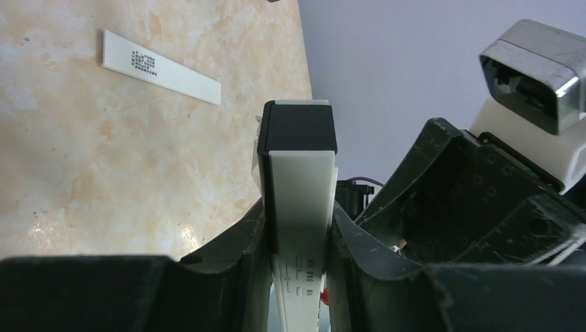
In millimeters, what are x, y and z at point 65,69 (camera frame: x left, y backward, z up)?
(160, -204, 67)

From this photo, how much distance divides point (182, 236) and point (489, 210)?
10.82 inches

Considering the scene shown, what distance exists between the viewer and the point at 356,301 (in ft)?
0.205

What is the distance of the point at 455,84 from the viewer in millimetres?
662

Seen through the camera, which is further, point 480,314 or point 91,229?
point 91,229

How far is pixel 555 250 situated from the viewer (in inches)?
4.96

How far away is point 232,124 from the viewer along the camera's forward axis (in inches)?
15.66

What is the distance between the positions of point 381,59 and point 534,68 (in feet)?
1.986

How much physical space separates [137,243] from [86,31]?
173mm

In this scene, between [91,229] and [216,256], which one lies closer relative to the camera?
[216,256]

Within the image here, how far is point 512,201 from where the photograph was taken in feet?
0.497

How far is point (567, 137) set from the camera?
142mm

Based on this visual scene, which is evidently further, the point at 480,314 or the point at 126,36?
the point at 126,36

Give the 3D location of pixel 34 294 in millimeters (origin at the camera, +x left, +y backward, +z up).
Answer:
(28, -31, -14)

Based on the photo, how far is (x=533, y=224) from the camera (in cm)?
13.2

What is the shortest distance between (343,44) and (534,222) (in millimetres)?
645

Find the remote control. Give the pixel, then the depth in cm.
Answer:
(301, 180), 9.1 cm

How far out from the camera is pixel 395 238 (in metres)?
0.214
